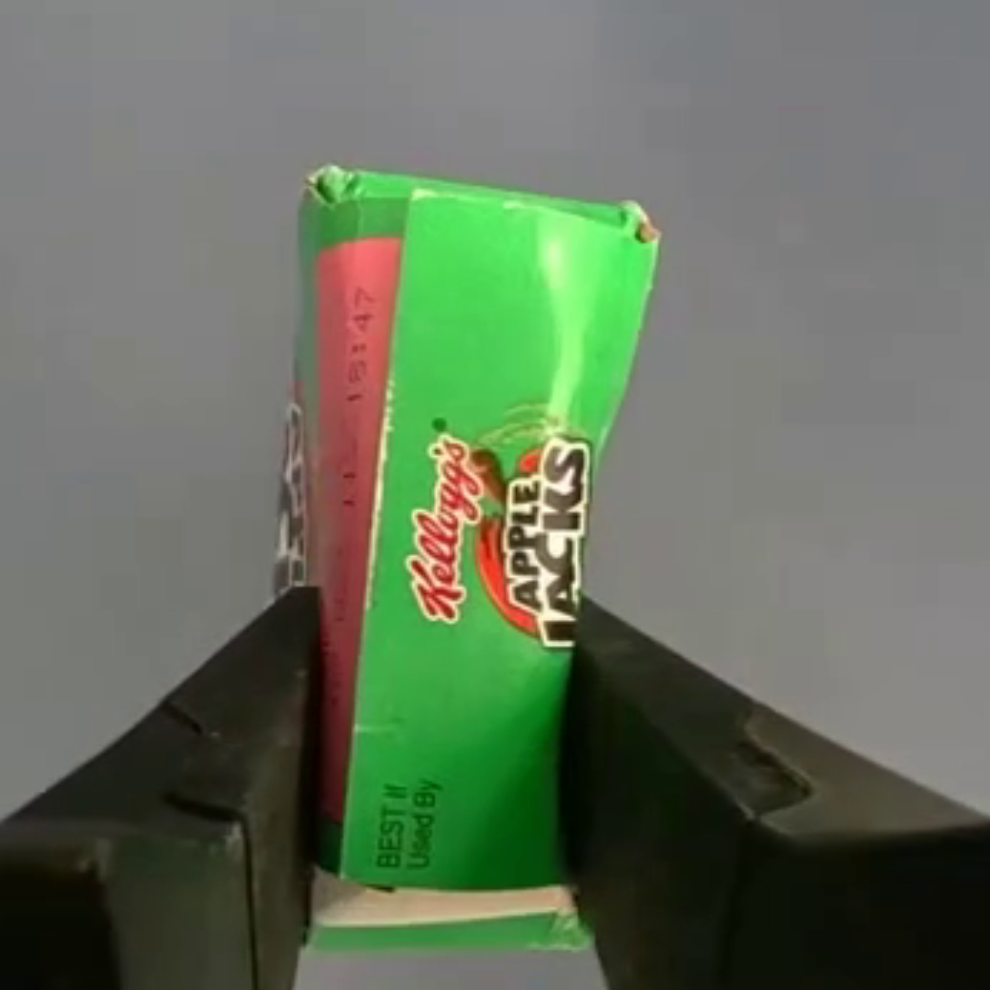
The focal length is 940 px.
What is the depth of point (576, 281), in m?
0.093
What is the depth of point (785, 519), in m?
0.255
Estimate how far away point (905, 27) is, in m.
0.278
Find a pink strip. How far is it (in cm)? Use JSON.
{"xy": [356, 267], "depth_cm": 9.4}
